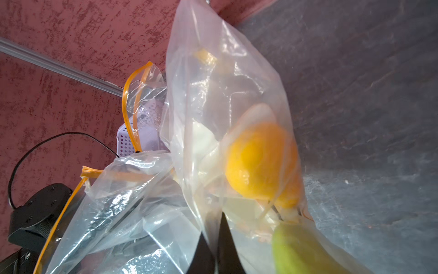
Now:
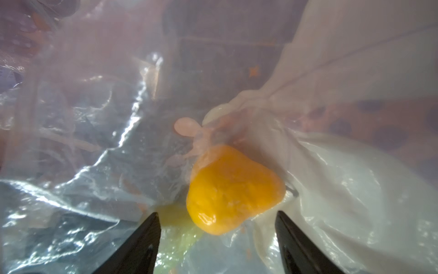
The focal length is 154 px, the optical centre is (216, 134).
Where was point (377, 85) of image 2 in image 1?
[370, 160]
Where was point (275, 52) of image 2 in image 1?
[315, 139]
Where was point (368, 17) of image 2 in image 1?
[360, 130]
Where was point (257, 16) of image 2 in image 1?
[304, 122]
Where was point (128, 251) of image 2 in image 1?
on the gripper
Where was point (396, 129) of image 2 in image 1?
[384, 182]
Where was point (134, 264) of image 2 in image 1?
on the gripper
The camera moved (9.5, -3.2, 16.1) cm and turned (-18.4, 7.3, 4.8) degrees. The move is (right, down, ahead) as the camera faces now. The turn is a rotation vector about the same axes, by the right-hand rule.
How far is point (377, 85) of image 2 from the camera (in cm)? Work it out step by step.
Same point in image 1: (370, 160)
Lens distortion: small
Without the rotation = (370, 160) rotated by (18.4, -7.3, -4.8) degrees = (336, 99)
Parallax in x = 336 − 377 = -41 px
Pixels from centre = 336 − 216 = 120 px
Depth = (focal length × move right − pixels from centre × move ahead) / parallax = (154 × 9.5 − 120 × 16.1) / (-41) = (1463 − 1932) / (-41) = -469 / (-41) = 11.4 cm
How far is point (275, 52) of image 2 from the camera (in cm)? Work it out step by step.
Same point in image 1: (315, 139)
Lens distortion: small, but non-square pixels can throw off triangulation
Depth by eye ≈ 14.7 cm
